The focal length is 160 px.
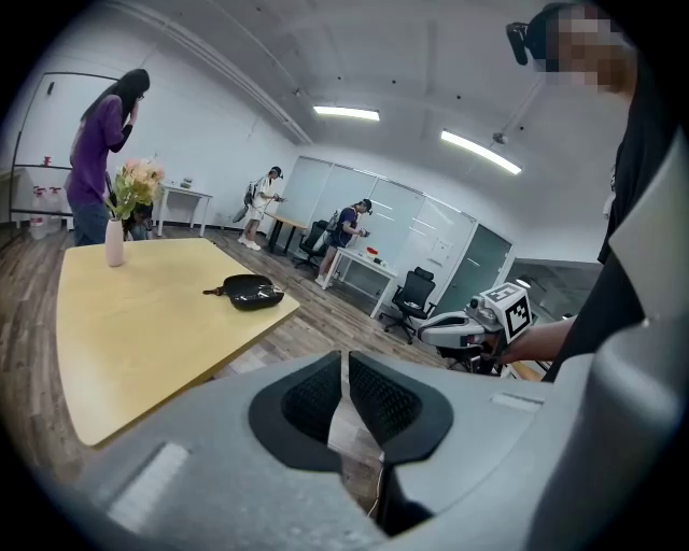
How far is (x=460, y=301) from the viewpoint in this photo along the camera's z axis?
298.0 cm

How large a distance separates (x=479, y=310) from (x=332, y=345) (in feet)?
5.08

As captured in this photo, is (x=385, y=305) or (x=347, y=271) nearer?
(x=385, y=305)

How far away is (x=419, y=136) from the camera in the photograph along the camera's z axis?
9.017 feet

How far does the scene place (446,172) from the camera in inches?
109.15

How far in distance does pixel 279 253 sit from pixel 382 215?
2.40 metres

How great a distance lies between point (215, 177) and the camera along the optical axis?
97.25 inches

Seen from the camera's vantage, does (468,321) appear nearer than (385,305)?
Yes

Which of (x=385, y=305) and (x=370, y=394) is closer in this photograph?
(x=370, y=394)

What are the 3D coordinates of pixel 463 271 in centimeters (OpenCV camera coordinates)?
(248.8, -2.2, 291.6)

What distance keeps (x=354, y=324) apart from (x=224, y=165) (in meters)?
3.88

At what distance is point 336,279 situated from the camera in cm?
353.9

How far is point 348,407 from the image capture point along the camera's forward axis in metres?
0.97

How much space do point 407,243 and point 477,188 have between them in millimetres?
1989

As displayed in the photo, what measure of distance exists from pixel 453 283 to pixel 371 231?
204.5 cm

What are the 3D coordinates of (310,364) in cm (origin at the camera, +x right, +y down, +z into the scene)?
(-1.9, 5.2, 8.4)

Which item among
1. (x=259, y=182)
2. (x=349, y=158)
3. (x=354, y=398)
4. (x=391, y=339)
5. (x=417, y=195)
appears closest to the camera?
(x=354, y=398)

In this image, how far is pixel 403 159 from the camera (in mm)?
3011

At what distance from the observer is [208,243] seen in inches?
25.18

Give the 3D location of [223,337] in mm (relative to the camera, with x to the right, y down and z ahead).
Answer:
(-262, 142, 294)

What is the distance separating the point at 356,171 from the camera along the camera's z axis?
3355mm

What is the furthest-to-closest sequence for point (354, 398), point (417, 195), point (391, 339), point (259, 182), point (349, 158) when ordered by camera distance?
point (349, 158) → point (417, 195) → point (259, 182) → point (391, 339) → point (354, 398)

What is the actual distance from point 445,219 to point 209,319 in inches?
147.43
